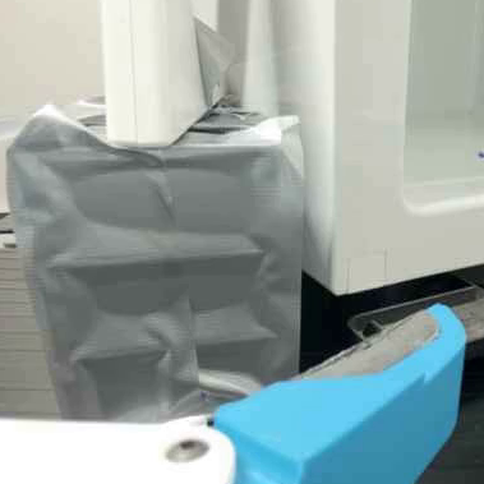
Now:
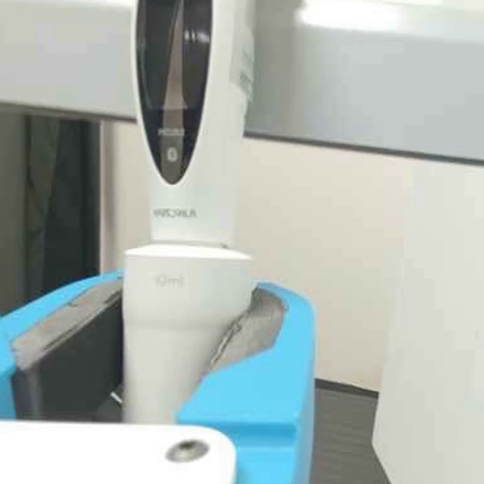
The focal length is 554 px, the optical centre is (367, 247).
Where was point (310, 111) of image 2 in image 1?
out of view
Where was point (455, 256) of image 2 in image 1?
out of view
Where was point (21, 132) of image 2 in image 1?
out of view
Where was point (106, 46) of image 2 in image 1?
out of view
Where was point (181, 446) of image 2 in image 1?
on the gripper
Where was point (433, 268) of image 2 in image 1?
out of view
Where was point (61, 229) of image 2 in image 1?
out of view
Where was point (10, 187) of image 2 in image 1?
out of view
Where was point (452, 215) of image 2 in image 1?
out of view
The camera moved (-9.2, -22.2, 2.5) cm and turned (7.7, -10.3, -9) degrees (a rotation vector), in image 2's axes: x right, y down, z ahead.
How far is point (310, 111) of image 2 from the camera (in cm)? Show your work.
Match in image 1: out of view, so can't triangulate
Depth ~ 19.4 cm
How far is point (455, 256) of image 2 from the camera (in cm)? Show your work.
Match in image 1: out of view, so can't triangulate
Depth ~ 38.6 cm
